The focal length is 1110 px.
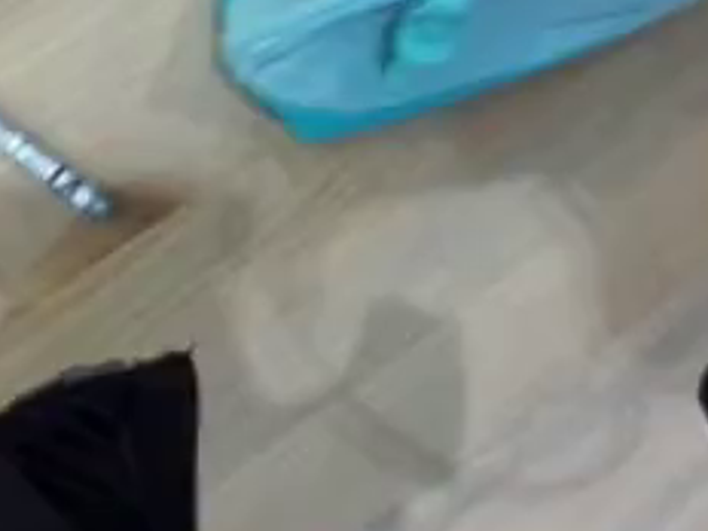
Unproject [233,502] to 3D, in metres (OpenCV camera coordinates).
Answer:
(-0.044, 0.086, 0.401)

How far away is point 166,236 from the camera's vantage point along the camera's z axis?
0.397 m

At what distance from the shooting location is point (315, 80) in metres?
0.374

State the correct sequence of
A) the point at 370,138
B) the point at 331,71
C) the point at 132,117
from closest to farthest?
the point at 331,71 → the point at 132,117 → the point at 370,138

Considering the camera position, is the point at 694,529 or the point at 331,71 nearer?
the point at 331,71

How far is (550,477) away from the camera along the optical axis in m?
0.439

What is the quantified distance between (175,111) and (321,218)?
0.219 ft

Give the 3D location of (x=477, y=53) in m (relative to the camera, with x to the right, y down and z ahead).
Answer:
(0.041, -0.071, 0.387)

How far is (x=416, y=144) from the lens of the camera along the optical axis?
1.405ft

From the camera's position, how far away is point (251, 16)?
36.8 centimetres

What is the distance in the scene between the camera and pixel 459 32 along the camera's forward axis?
0.355m

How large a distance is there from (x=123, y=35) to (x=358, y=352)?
14.5cm

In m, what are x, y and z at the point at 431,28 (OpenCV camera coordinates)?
(0.023, -0.072, 0.349)

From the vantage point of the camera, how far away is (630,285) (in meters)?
0.452

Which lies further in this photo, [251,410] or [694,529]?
[694,529]

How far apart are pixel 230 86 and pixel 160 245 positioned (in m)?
0.064

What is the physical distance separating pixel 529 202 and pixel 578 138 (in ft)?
0.107

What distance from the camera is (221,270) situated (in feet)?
1.323

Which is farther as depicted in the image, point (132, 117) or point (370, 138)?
point (370, 138)

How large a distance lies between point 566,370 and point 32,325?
0.204 metres

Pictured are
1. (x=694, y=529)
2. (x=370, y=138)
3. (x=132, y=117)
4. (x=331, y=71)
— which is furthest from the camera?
(x=694, y=529)

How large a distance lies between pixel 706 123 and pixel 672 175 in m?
0.026

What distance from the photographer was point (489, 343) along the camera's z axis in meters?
0.433
